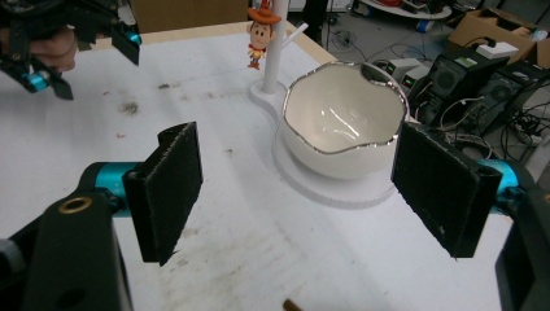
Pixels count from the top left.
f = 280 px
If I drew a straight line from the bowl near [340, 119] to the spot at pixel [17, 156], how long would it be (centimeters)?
37.4 centimeters.
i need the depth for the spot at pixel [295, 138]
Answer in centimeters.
28.4 centimeters.
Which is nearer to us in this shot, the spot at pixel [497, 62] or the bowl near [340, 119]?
The bowl near [340, 119].
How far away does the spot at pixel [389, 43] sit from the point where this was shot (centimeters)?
236.6 centimeters.
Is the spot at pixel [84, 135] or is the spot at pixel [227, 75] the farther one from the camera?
The spot at pixel [227, 75].
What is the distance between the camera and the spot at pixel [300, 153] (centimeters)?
29.5 centimeters.
